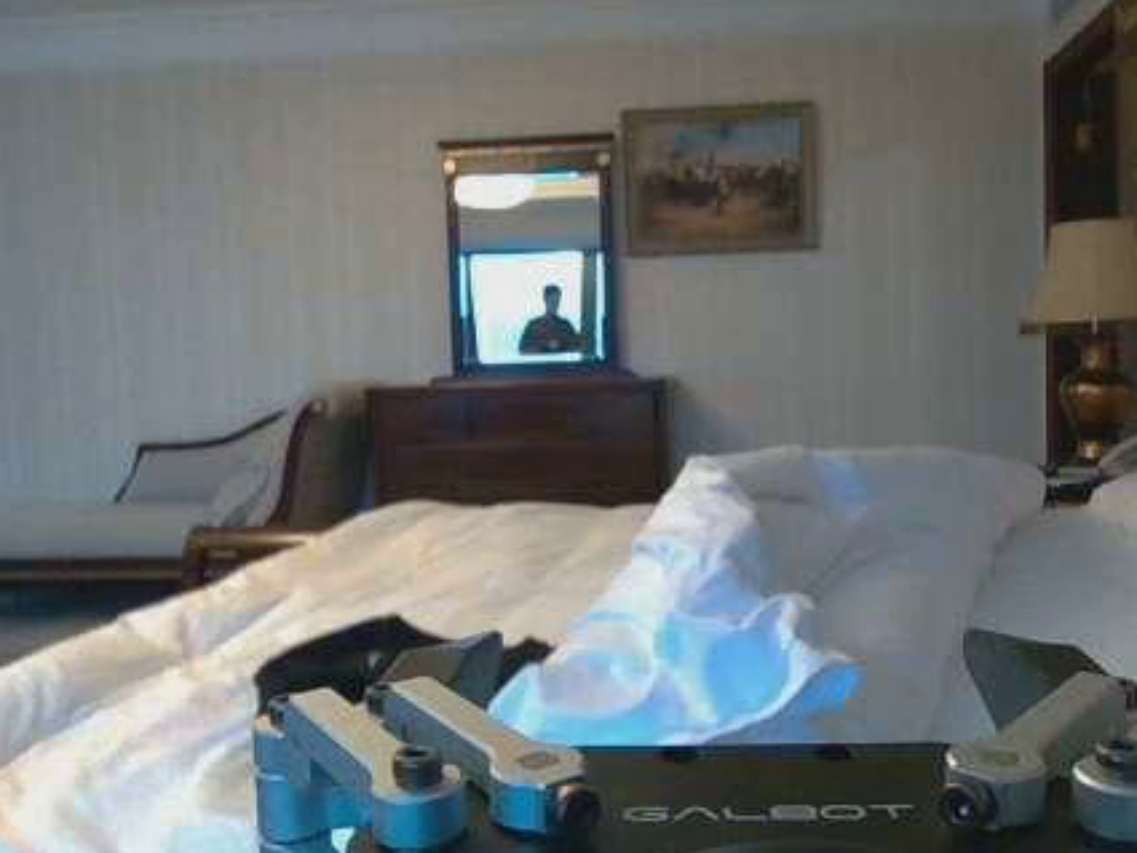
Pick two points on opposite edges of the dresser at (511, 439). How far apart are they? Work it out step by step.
Physical size: about 111.5 cm
Edges: (373, 439), (664, 439)
Size in pixels = 664 - 373 = 291 px
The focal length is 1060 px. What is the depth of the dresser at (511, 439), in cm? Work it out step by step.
Depth = focal length * physical size / size in pixels = 1060 * 111.5 / 291 = 406.2 cm
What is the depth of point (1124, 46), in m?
3.330
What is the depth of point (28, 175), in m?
4.532
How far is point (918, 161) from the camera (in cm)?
432.8
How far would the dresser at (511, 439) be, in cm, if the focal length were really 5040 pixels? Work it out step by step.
Depth = focal length * physical size / size in pixels = 5040 * 111.5 / 291 = 1931.1 cm
